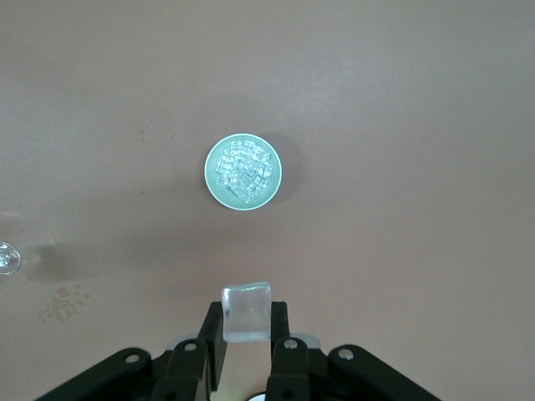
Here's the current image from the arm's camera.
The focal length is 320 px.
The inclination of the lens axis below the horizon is 78°.
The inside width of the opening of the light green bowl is 0.122 m.
